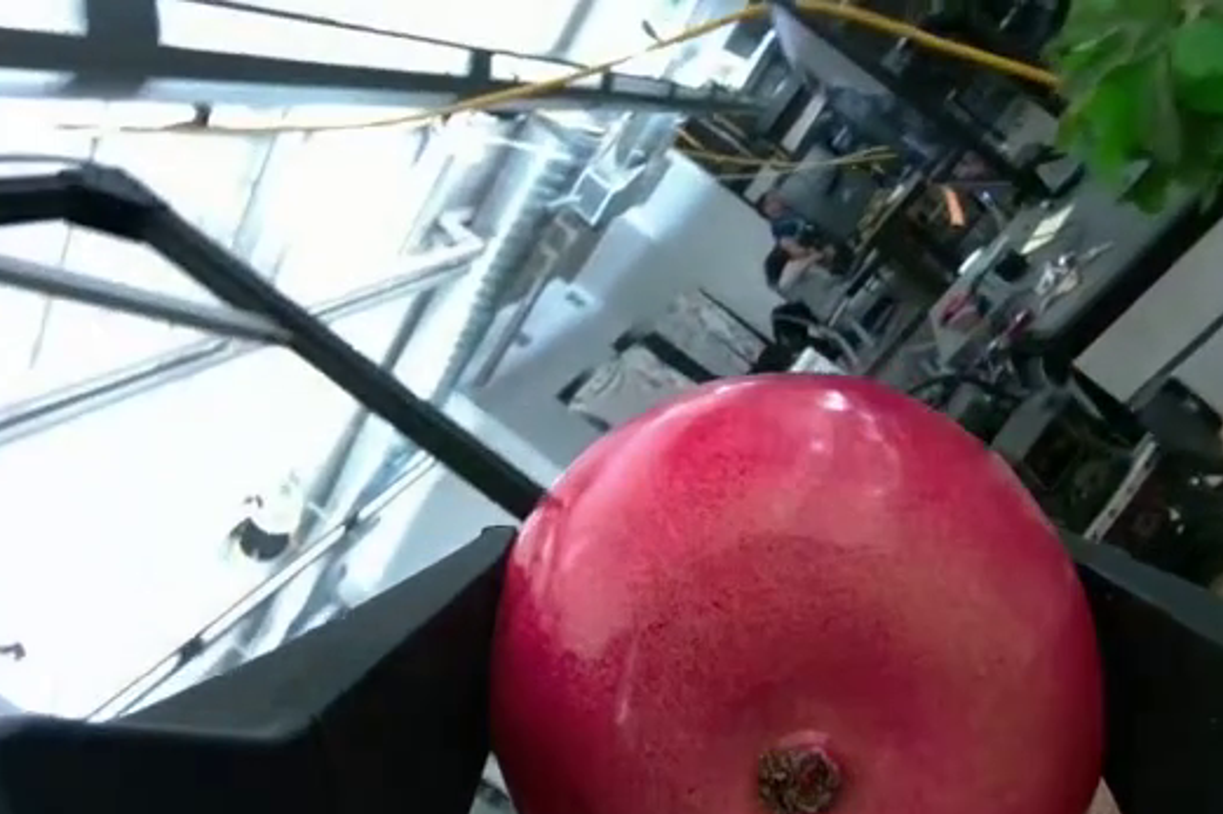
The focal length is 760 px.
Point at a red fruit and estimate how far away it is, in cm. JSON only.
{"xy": [796, 660], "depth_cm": 7.4}
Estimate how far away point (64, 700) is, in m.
3.35
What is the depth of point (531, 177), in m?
4.92
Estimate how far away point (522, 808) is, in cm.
8.1
